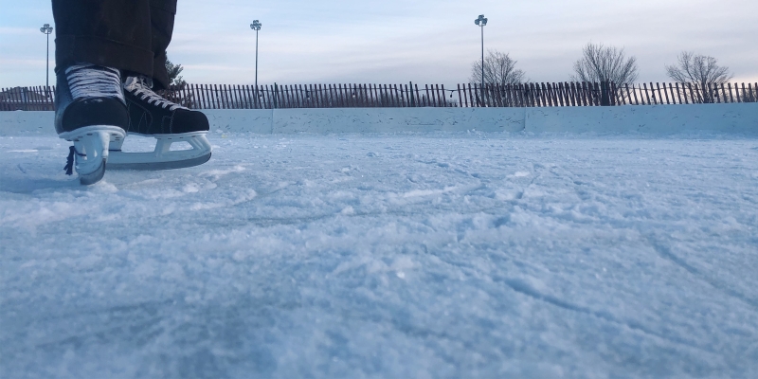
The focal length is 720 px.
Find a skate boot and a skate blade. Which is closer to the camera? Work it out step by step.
Skate boot: pixel (89, 117), depth ≈ 135.2 cm
Skate blade: pixel (164, 153), depth ≈ 171.3 cm
Compare the depths: 135.2 < 171.3
Answer: skate boot
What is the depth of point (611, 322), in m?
0.817
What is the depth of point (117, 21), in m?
1.437
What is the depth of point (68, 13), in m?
1.398
